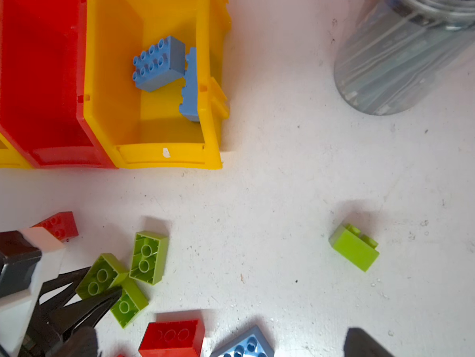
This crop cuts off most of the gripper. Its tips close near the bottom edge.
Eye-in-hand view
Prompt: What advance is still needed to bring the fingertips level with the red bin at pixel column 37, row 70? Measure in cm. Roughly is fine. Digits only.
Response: 29

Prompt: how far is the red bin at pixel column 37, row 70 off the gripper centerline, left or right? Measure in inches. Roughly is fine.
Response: 8 to the left

